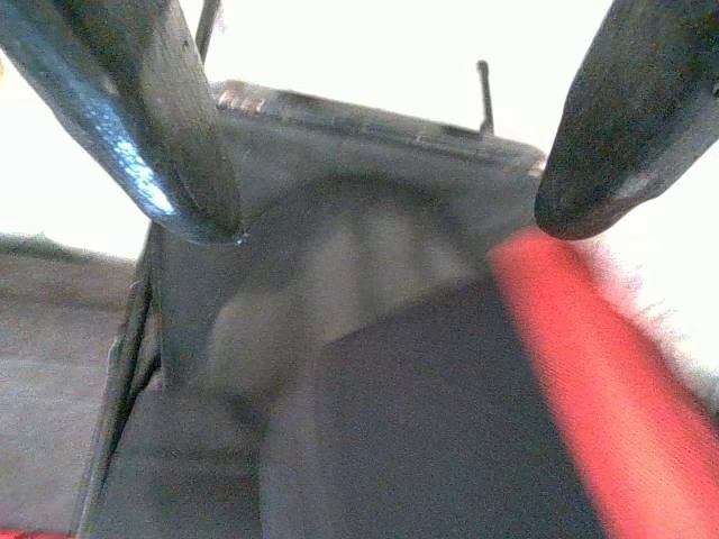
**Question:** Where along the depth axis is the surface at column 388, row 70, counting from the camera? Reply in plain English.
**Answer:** The surface at column 388, row 70 appears at a camera distance of 0.710 meters.

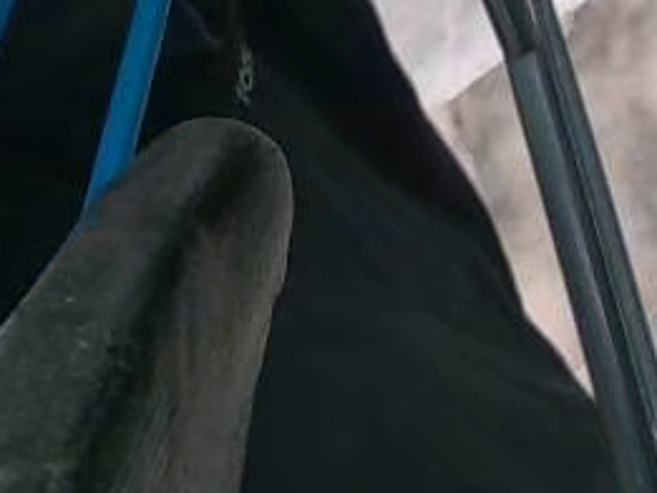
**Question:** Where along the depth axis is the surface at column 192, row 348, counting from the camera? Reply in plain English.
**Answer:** The surface at column 192, row 348 appears at a camera distance of 0.076 meters.

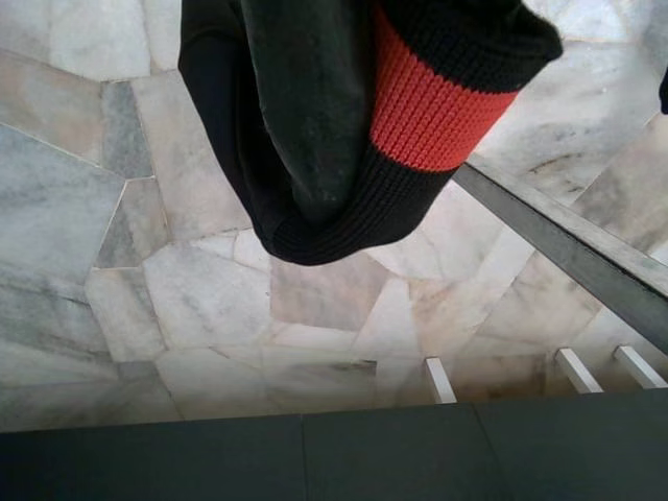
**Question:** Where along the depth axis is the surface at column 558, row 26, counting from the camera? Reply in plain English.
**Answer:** The surface at column 558, row 26 appears at a camera distance of 0.692 meters.

